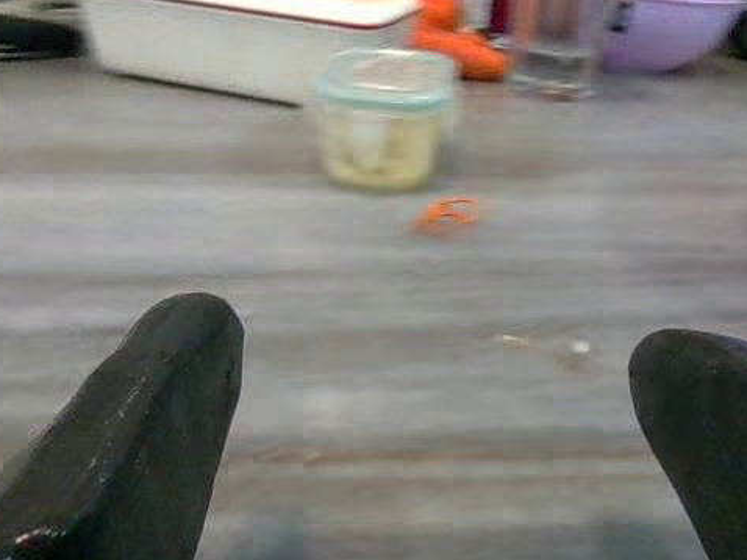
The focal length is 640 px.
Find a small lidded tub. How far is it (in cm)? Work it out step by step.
Pixel: (383, 114)
Opposite edges: (311, 118), (453, 118)
Span in the image = 453 - 311 = 142 px
Physical span ≈ 6.5 cm
Distance from the camera = focal length × physical span / span in the image = 640 × 6.5 / 142 = 29.3 cm
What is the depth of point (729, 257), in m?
0.267
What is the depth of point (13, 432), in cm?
16.0
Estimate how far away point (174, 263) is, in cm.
23.3
